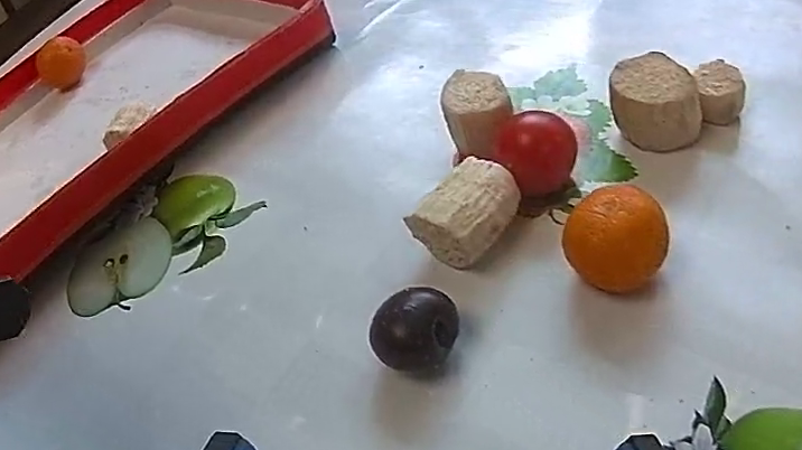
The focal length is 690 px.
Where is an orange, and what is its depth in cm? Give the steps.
Pixel: (614, 236)
Opposite edges: (587, 282), (646, 193)
Size in the image = √((646 − 587)² + (282 − 193)²) = 107 px
Physical size ≈ 3.4 cm
Depth = focal length × physical size / size in the image = 690 × 3.4 / 107 = 21.9 cm
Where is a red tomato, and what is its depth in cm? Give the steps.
Pixel: (539, 146)
Opposite edges: (511, 118), (567, 182)
Size in the image = √((567 − 511)² + (182 − 118)²) = 85 px
Physical size ≈ 3.1 cm
Depth = focal length × physical size / size in the image = 690 × 3.1 / 85 = 25.2 cm
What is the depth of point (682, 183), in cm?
25.0
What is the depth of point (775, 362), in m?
0.20
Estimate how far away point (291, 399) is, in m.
0.23
